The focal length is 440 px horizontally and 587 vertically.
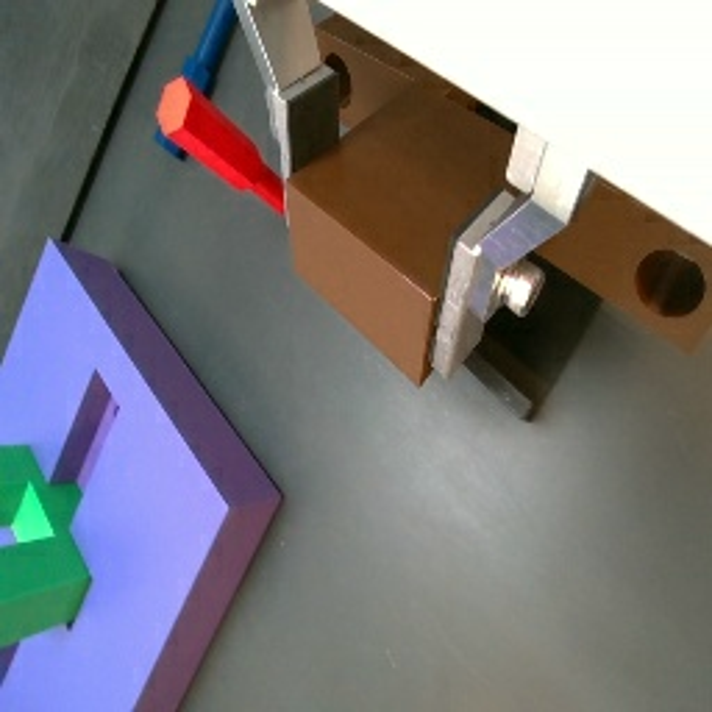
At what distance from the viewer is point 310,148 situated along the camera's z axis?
15.5cm

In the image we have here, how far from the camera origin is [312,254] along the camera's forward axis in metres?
0.157

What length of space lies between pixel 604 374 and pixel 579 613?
8.5 cm

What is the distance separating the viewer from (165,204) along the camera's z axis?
1.162 feet

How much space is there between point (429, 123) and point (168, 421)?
0.188m

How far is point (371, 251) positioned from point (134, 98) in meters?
0.354

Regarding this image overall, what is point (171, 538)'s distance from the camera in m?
0.246

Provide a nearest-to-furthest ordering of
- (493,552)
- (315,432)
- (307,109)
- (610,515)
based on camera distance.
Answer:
(307,109) → (610,515) → (493,552) → (315,432)

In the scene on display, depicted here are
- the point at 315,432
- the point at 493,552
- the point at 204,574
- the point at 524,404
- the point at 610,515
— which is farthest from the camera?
the point at 315,432

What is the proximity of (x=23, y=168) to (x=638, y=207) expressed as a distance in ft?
1.502

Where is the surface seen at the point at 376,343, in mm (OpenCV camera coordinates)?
(10, -4, 151)

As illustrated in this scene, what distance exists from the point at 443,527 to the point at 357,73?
0.178 m

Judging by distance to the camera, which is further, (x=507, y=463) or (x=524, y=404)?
(x=507, y=463)

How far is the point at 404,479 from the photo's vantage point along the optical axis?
0.244 m

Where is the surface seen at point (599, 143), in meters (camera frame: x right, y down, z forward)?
(0.038, -0.024, 0.065)

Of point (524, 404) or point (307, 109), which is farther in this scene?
point (524, 404)

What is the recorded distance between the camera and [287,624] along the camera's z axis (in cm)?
26.8

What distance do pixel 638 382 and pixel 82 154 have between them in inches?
17.44

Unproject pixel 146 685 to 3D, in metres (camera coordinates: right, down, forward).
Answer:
(-0.116, 0.141, 0.248)

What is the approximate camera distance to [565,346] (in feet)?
0.683

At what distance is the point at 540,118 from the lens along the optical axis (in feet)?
0.230

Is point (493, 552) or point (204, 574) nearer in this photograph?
point (493, 552)

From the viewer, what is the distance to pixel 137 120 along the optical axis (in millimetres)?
381
